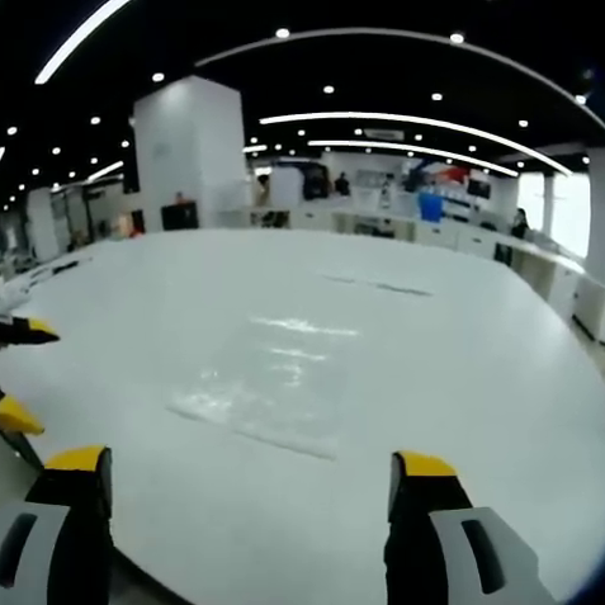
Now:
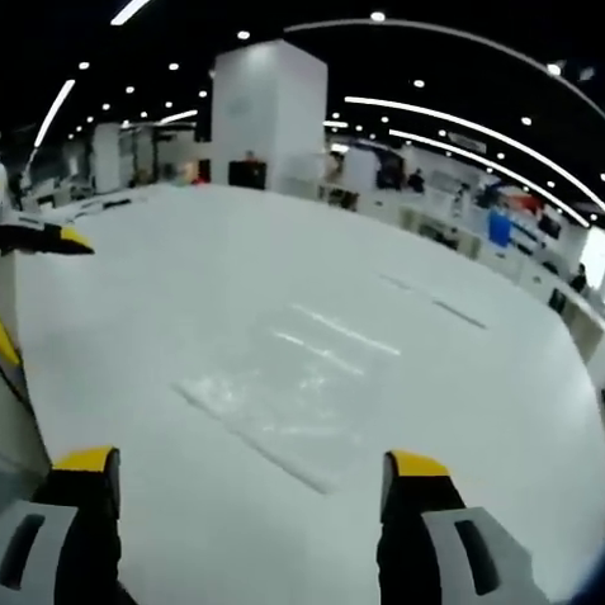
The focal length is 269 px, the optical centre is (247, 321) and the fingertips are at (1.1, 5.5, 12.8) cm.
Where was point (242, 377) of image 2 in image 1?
[224, 385]
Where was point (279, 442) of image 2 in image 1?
[272, 428]
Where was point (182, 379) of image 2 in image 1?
[170, 400]
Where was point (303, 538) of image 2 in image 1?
[312, 503]
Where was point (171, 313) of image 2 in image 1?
[146, 350]
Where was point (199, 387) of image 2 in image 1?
[188, 402]
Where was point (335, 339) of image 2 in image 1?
[297, 337]
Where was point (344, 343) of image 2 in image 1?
[306, 338]
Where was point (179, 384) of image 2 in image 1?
[169, 404]
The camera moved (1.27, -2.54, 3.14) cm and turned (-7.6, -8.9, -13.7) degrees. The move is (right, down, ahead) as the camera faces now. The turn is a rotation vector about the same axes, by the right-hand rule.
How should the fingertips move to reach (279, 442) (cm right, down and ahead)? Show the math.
In image 1: (272, 428)
Lens distortion: small
With the camera's turn undone = (272, 428) rotated by (7.6, 8.9, 13.7) degrees = (291, 398)
Parallax in y = 398 - 442 = -44 px
Pixels from centre = 398 - 321 = 77 px
Depth = (focal length * move down - pixels from centre * move ahead) / parallax = (269 * (-2.54) - 77 * 3.14) / (-44) = (-683.26 - 241.78) / (-44) = -925.04 / (-44) = 21.0 cm
Right of the camera ≈ 2.7 cm
Down from the camera ≈ 10.2 cm
From the fingertips = (right, down, depth) - fingertips = (2.7, 10.2, 21.0) - (1.1, 5.5, 12.8) = (1.6, 4.7, 8.2) cm
Between the fingers? no
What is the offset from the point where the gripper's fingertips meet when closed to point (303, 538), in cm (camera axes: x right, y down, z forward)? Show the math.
In image 1: (312, 503)
Lens distortion: too large to triangulate
Estimated depth ≈ 13.4 cm
Right of the camera ≈ 3.8 cm
Down from the camera ≈ 14.5 cm
From the fingertips = (right, down, depth) - fingertips = (3.8, 14.5, 13.4) - (1.1, 5.5, 12.8) = (2.7, 9.0, 0.6) cm
Between the fingers? no
